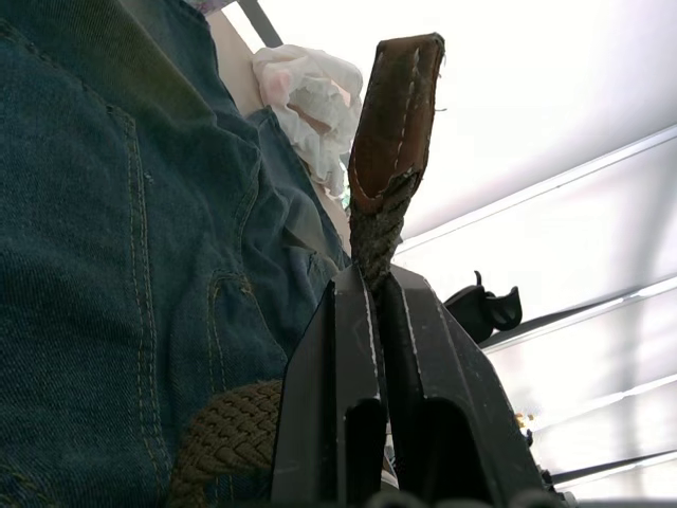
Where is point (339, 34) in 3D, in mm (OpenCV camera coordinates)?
(6, -414, 782)

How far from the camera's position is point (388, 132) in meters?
0.087

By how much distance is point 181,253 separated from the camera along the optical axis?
213 millimetres

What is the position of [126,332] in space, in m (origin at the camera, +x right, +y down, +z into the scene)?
(-0.081, 0.031, 0.159)

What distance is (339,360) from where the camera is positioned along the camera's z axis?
0.209ft

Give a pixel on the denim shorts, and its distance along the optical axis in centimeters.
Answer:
(95, 211), 17.2 centimeters

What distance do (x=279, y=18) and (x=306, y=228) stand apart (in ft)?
1.568

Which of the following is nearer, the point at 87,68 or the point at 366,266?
the point at 366,266

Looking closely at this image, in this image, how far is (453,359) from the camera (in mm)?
64

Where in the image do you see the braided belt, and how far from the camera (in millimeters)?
[382, 221], 84 millimeters

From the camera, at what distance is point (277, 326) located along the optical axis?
0.268 m

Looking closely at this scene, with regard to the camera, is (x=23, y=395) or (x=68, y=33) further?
(x=68, y=33)

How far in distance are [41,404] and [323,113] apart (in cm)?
49.9

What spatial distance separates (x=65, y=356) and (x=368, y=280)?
10.9 centimetres

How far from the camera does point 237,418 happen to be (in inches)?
4.79

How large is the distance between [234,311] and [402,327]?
175 mm

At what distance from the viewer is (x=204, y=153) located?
0.893ft

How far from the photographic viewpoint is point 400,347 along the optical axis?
0.068 m

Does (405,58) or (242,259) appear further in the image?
(242,259)
